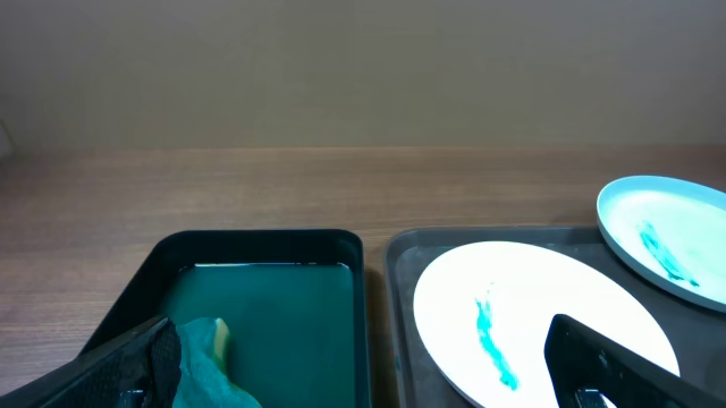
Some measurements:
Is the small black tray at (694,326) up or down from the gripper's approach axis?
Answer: Down.
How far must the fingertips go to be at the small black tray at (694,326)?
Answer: 35.4cm.
